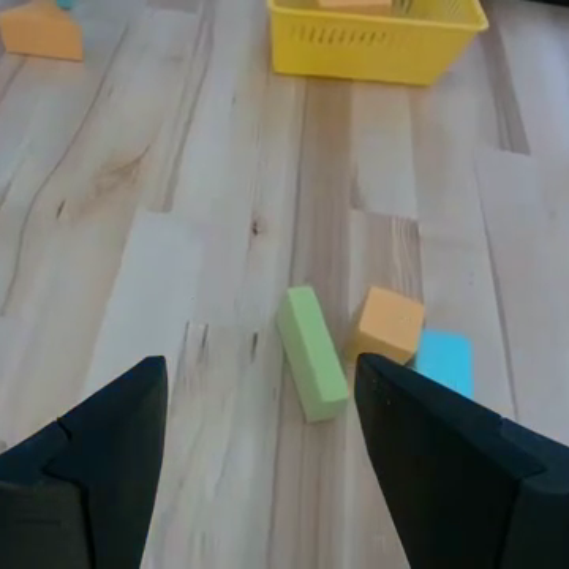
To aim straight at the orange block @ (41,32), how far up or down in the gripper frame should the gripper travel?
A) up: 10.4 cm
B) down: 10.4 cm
A
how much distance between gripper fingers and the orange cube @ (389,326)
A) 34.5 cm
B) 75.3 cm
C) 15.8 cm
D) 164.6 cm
C
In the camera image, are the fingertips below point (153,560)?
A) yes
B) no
B
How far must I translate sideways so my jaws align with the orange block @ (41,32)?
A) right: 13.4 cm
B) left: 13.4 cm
B
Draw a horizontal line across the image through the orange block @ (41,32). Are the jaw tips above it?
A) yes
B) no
B
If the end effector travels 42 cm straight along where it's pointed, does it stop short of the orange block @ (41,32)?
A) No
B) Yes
A
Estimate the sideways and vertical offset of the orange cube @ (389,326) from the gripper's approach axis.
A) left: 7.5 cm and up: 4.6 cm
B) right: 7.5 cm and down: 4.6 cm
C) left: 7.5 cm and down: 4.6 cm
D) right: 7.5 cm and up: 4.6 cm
B
